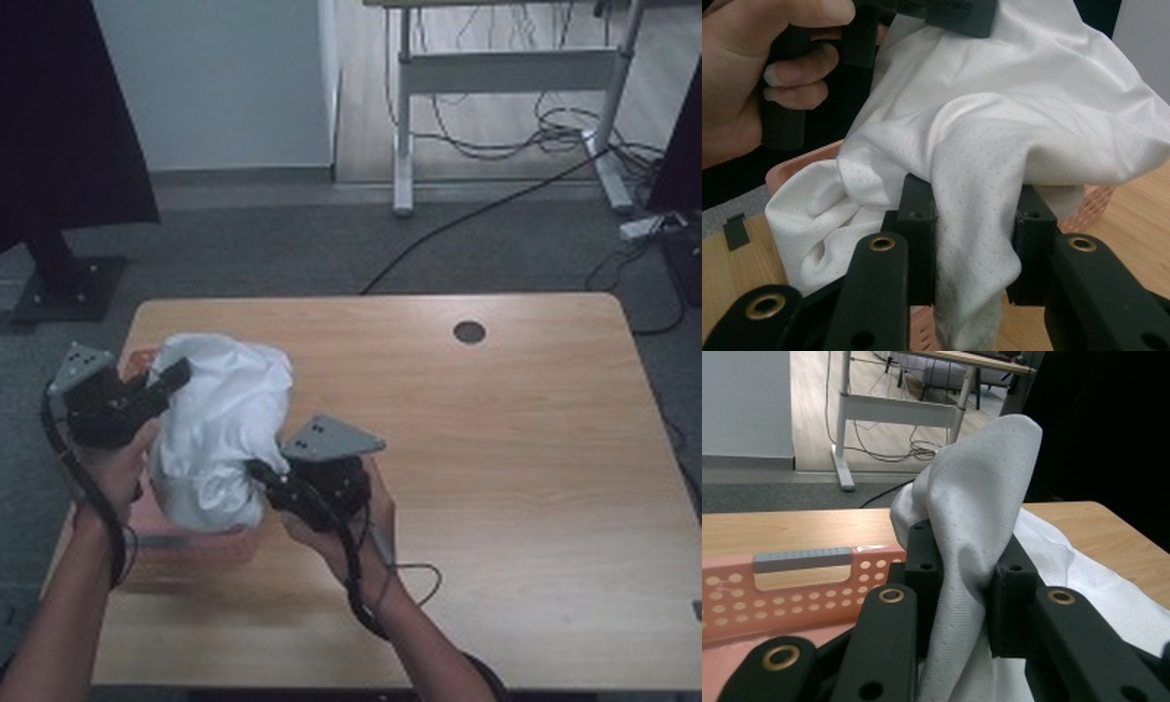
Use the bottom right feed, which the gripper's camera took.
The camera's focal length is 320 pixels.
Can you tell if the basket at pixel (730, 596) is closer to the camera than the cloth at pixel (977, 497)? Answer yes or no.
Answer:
no
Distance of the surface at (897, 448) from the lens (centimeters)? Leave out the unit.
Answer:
226.8
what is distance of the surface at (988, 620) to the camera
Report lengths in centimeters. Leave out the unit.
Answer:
8.6
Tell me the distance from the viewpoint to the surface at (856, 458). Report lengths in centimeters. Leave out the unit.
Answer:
199.0
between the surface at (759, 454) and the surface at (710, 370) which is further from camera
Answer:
surface at (759, 454)
